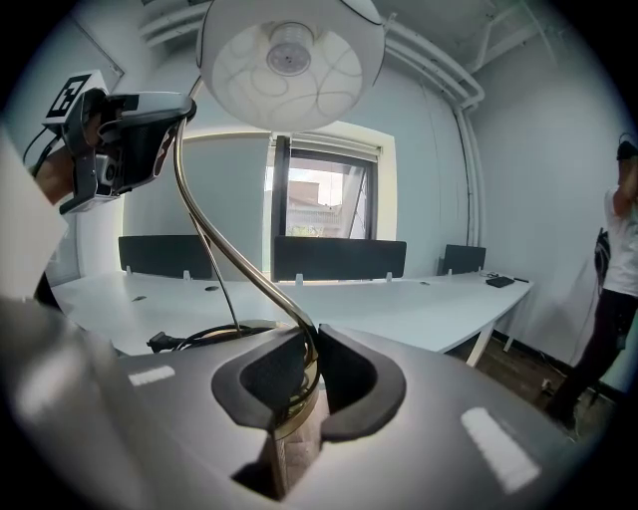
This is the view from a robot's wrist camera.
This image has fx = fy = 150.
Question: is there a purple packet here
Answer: No.

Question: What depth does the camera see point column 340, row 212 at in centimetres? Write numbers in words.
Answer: One hundred thirty-three centimetres.

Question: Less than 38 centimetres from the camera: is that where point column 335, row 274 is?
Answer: No.

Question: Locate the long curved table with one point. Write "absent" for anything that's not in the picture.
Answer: column 399, row 310

